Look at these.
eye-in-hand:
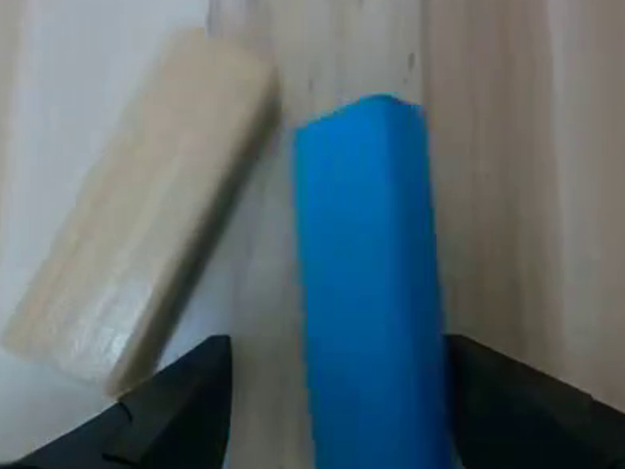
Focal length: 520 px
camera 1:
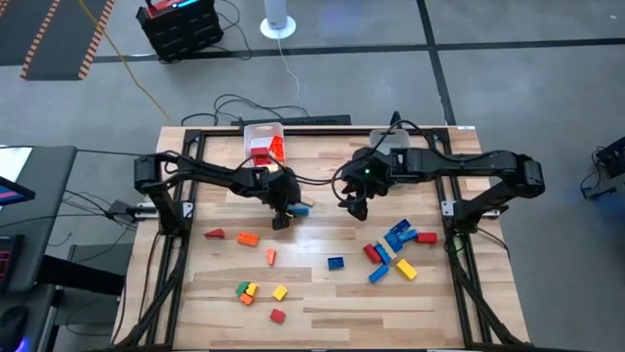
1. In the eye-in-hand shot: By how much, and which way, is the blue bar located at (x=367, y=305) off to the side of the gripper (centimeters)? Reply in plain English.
Best guess: 0.5cm to the right.
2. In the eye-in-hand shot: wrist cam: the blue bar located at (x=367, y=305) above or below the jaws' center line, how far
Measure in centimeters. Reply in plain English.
Offset is 1.7cm up.
